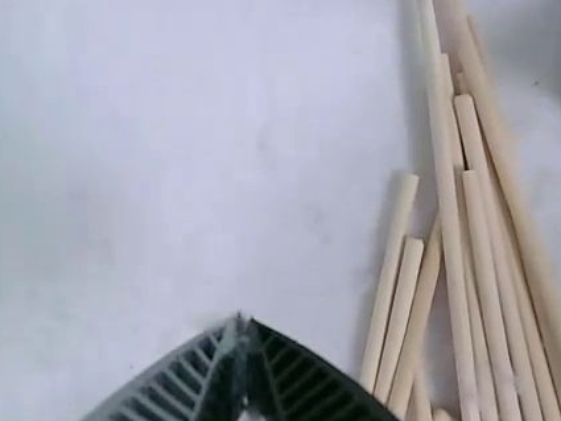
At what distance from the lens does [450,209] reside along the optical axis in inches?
7.21

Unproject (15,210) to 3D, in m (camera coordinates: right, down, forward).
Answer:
(-0.088, 0.000, 0.198)

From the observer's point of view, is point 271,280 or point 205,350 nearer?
point 205,350

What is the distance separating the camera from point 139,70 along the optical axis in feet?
0.64

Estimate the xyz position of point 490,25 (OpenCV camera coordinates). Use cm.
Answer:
(6.6, -5.8, 19.0)

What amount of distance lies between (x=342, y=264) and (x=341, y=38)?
72mm

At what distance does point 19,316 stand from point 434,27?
0.16 metres

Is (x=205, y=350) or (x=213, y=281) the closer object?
(x=205, y=350)

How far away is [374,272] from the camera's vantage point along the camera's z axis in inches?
7.53

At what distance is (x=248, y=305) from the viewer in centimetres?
19.4

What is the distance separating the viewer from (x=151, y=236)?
19.5 cm

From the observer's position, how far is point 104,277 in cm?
19.6

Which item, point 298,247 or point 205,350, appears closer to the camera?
point 205,350

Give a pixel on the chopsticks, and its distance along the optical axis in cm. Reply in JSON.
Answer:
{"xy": [475, 250], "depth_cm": 18.2}

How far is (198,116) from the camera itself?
7.65 inches

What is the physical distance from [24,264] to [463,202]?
14.4 cm

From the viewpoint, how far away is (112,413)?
9.8 centimetres
